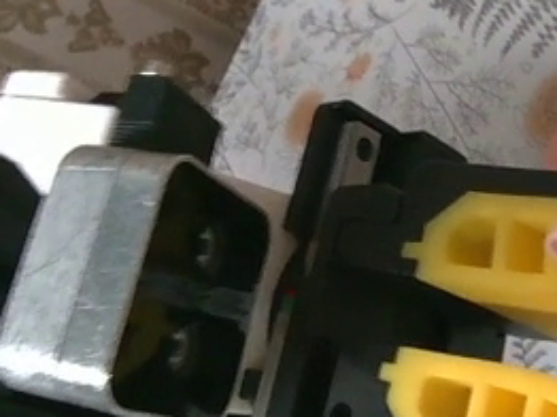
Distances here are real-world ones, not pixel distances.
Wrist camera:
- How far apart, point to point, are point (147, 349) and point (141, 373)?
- about 0.4 centimetres
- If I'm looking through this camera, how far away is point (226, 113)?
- about 65.4 centimetres
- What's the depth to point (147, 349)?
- about 13.9 centimetres
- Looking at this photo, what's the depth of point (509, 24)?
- about 42.0 centimetres
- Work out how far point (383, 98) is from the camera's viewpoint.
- about 49.0 centimetres
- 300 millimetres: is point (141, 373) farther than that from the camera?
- no
